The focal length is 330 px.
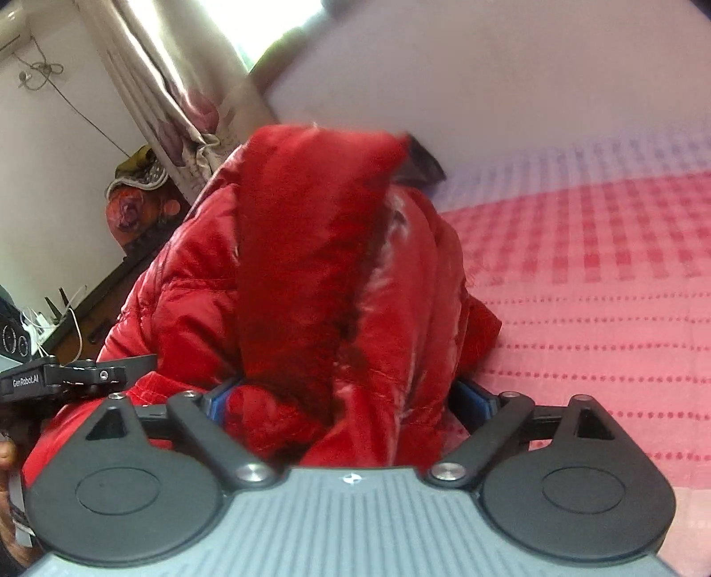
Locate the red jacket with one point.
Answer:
[320, 275]

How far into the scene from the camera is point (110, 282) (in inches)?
31.30

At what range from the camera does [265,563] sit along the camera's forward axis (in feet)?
0.13

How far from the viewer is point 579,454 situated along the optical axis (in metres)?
0.06

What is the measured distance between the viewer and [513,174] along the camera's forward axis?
0.33m

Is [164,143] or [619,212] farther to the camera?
[164,143]

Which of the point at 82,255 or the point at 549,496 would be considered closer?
the point at 549,496

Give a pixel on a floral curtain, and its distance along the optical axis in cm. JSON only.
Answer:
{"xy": [186, 111], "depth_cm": 53.8}

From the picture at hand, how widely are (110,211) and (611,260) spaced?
3.983 feet

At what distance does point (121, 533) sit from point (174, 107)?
733 mm

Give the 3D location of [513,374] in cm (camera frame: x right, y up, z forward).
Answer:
(8.8, -3.9, 16.8)

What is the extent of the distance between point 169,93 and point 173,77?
36mm

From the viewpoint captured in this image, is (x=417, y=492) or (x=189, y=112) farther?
(x=189, y=112)

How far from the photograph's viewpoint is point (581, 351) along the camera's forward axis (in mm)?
148

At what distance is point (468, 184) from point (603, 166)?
18.5 centimetres

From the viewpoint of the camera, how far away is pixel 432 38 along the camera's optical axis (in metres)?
0.29

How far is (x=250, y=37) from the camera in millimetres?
476

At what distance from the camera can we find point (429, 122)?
0.38m

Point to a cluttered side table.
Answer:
(53, 320)

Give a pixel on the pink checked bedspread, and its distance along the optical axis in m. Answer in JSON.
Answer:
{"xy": [599, 310], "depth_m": 0.158}

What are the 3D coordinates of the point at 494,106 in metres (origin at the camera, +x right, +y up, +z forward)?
(0.157, 0.226, 0.306)
